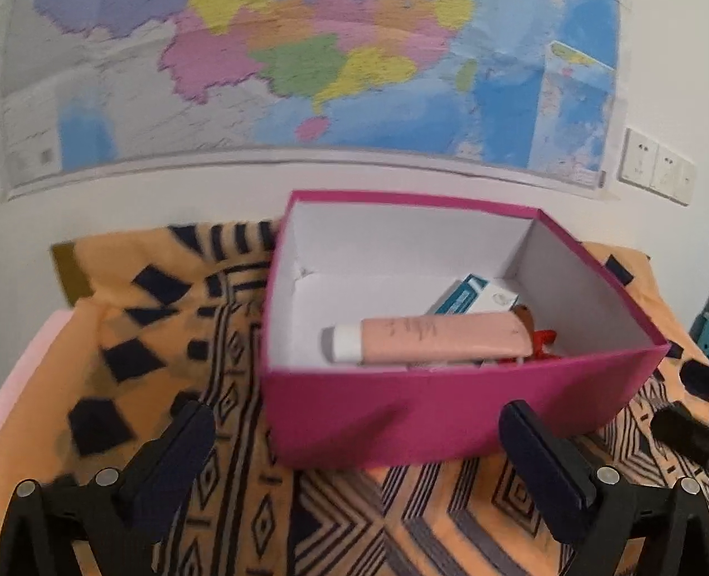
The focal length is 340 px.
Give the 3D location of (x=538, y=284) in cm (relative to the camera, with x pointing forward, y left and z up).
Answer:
(37.4, -22.3, 0.6)

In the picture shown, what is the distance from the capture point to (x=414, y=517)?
18.2cm

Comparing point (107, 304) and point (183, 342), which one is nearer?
point (183, 342)

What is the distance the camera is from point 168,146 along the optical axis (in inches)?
13.38

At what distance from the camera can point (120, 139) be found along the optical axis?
1.060 feet

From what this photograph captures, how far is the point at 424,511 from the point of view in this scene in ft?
0.612

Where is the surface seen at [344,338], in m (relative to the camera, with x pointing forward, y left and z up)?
(0.290, 0.008, -0.043)

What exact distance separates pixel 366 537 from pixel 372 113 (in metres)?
0.390

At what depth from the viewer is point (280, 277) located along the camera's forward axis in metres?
0.238

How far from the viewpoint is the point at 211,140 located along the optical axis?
13.58 inches

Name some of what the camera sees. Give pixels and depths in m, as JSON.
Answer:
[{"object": "pink tube", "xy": [433, 339], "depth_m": 0.272}, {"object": "magenta box", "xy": [411, 408], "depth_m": 0.171}, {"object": "orange cloth", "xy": [357, 526], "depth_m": 0.176}, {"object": "wall map", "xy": [301, 40], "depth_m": 0.296}]

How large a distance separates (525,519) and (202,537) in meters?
0.214

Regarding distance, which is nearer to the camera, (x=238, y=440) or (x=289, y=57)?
(x=238, y=440)

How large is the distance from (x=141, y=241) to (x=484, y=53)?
1.523 ft

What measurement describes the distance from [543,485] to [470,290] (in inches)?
11.95

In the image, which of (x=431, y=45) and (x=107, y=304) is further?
(x=107, y=304)

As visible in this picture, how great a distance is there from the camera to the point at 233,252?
1.243 feet

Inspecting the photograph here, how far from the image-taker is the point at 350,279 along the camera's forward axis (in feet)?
1.298
